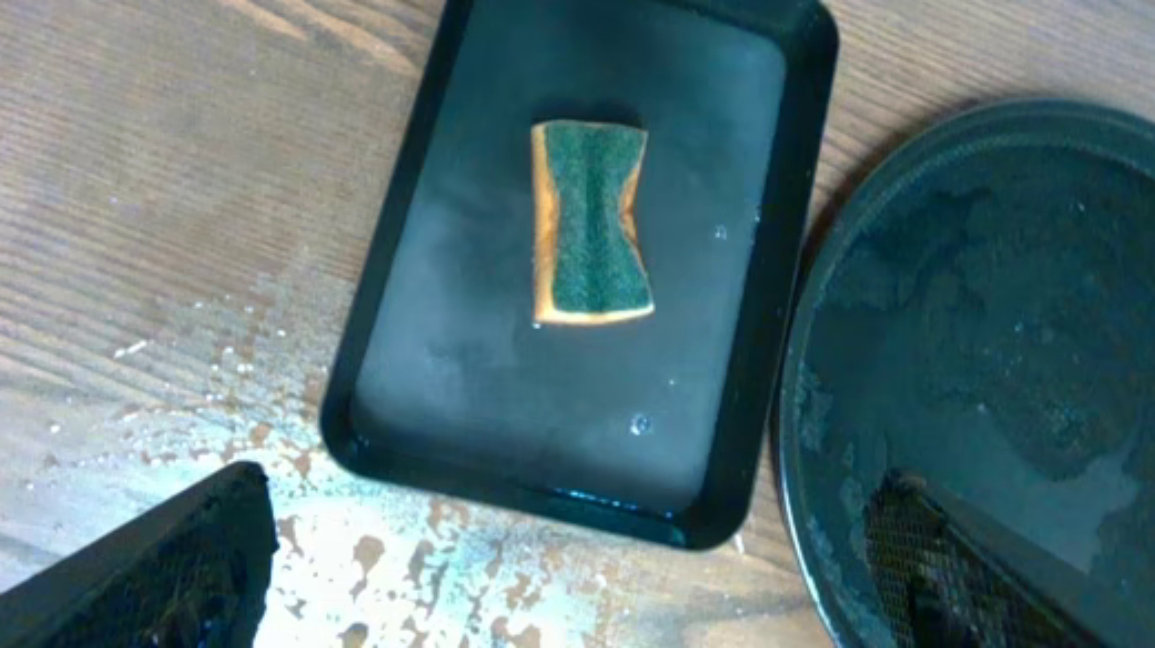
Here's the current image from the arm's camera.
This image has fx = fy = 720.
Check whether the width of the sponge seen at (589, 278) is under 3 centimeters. No.
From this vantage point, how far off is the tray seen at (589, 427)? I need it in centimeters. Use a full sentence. The tray seen at (589, 427) appears at a camera distance of 34.3 centimeters.
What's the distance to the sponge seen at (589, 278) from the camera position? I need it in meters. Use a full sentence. In this image, the depth of the sponge seen at (589, 278) is roughly 0.322 meters.
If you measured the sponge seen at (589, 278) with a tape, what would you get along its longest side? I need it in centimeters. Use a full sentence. Along its longest axis, the sponge seen at (589, 278) measures 9.2 centimeters.
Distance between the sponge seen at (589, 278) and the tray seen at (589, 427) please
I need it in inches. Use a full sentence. The real-world distance between the sponge seen at (589, 278) and the tray seen at (589, 427) is approximately 2.9 inches.
